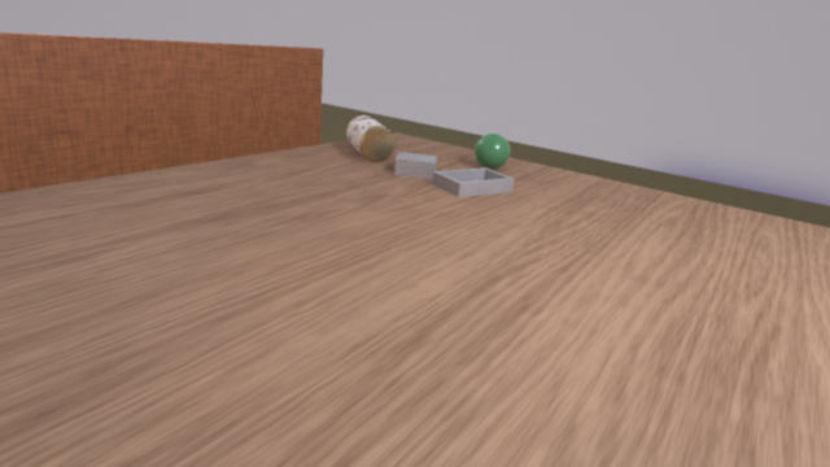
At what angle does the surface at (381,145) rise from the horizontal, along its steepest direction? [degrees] 90
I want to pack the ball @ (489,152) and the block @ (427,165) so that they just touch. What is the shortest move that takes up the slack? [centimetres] 9.0
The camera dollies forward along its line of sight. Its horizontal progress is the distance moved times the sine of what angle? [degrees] 70
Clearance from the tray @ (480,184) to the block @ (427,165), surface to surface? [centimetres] 2.9
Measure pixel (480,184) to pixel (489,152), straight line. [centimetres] 16.5
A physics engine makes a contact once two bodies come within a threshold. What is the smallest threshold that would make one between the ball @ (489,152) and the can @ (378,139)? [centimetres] 15.1
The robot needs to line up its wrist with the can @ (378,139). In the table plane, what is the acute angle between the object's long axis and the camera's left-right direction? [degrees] 72
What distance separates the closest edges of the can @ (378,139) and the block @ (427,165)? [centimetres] 2.9
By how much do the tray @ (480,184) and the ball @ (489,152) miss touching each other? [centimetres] 6.3
